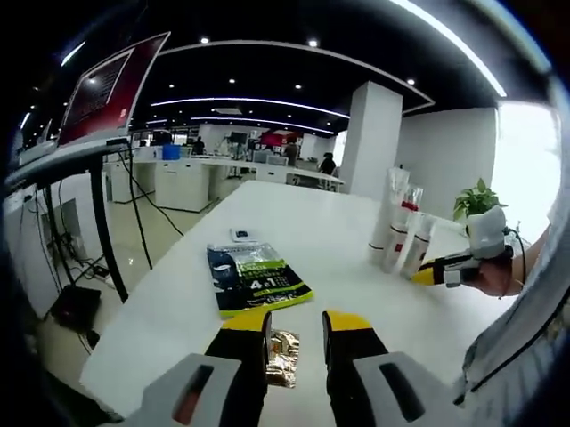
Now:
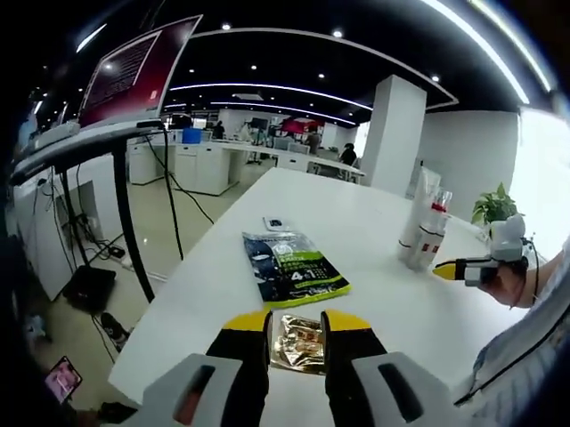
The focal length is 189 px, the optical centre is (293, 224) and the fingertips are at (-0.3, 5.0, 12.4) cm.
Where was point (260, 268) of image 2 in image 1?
[220, 278]
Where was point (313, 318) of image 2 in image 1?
[275, 328]
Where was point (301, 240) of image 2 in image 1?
[265, 250]
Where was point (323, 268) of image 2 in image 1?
[285, 276]
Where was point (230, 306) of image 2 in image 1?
[189, 316]
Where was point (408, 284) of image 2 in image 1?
[381, 286]
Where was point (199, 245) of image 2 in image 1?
[165, 257]
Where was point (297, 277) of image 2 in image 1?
[256, 285]
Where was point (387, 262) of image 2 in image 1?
[357, 266]
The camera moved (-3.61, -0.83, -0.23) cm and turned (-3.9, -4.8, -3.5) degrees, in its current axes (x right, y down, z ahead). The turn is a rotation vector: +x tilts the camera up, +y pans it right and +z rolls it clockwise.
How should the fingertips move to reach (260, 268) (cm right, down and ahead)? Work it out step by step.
Same point in image 1: (220, 278)
Lens distortion: too large to triangulate
Estimated depth ≈ 23.9 cm
Right of the camera ≈ -4.3 cm
Down from the camera ≈ 5.7 cm
Offset = (right, down, depth) − fingertips = (-4.3, 5.7, 23.9) − (-0.3, 5.0, 12.4) = (-4.0, 0.7, 11.5) cm
Would closing now pinch that exact spot? no
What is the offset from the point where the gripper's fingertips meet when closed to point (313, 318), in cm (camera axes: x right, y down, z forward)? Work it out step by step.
Same point in image 1: (275, 328)
Lens distortion: too large to triangulate
Estimated depth ≈ 18.0 cm
Right of the camera ≈ 2.1 cm
Down from the camera ≈ 9.9 cm
Offset = (right, down, depth) − fingertips = (2.1, 9.9, 18.0) − (-0.3, 5.0, 12.4) = (2.4, 4.9, 5.6) cm
Would closing now pinch that exact spot? no
